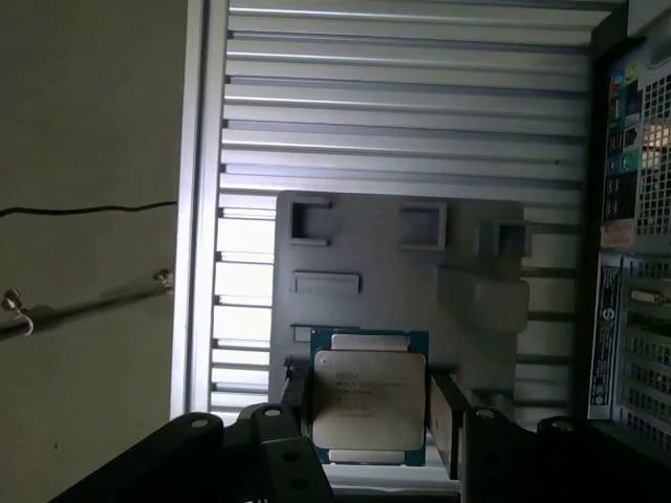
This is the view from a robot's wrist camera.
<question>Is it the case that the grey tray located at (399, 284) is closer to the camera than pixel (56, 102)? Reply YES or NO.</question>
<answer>YES</answer>
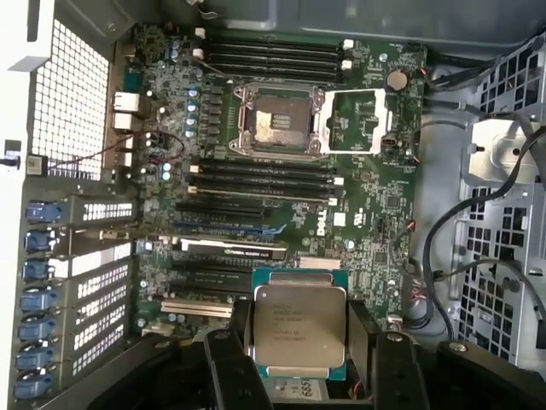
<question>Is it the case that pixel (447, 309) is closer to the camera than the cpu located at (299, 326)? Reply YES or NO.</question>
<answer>NO</answer>
